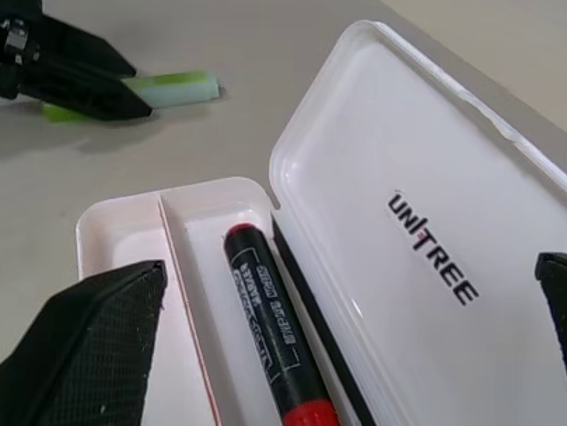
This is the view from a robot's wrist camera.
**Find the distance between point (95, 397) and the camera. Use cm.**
6.8 cm

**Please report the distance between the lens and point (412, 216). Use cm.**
14.5 cm

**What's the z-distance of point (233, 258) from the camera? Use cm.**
17.7 cm

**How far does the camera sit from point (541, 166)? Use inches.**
4.4 in

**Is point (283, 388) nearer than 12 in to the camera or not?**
yes

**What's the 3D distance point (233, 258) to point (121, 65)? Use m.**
0.166 m

